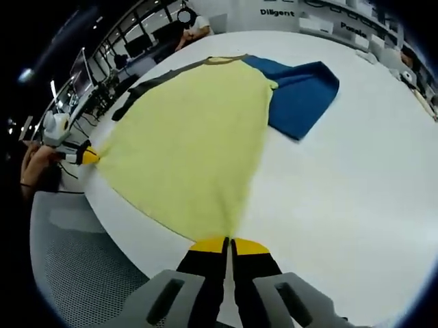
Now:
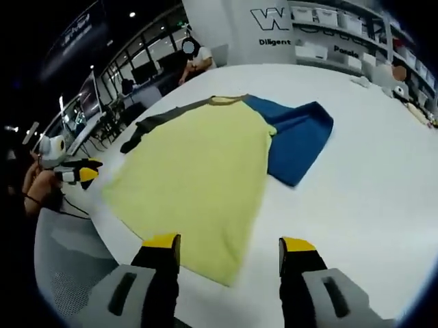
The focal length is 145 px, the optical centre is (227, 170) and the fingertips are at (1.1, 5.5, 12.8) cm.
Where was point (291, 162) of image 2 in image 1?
[294, 117]
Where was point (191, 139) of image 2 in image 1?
[185, 97]
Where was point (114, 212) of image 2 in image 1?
[106, 181]
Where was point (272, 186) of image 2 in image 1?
[273, 138]
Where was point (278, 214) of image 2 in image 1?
[280, 169]
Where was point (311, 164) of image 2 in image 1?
[315, 121]
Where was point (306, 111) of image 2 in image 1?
[310, 70]
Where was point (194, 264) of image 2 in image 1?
[186, 229]
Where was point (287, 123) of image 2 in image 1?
[290, 79]
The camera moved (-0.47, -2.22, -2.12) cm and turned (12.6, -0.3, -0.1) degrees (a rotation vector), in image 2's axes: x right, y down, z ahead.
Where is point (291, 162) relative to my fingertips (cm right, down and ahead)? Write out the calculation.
Same point in image 1: (294, 117)
Lens distortion: too large to triangulate
Estimated depth ≈ 20.7 cm
Right of the camera ≈ 9.9 cm
Down from the camera ≈ -1.2 cm
From the fingertips = (right, down, depth) - fingertips = (9.9, -1.2, 20.7) - (1.1, 5.5, 12.8) = (8.8, -6.7, 7.9) cm
If I closed now, would that point be between the fingertips? no
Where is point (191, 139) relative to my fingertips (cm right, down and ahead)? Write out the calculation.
Same point in image 1: (185, 97)
Lens distortion: too large to triangulate
Estimated depth ≈ 30.8 cm
Right of the camera ≈ -7.8 cm
Down from the camera ≈ -6.9 cm
From the fingertips = (right, down, depth) - fingertips = (-7.8, -6.9, 30.8) - (1.1, 5.5, 12.8) = (-8.9, -12.4, 18.0) cm
If I closed now, would that point be between the fingertips? no
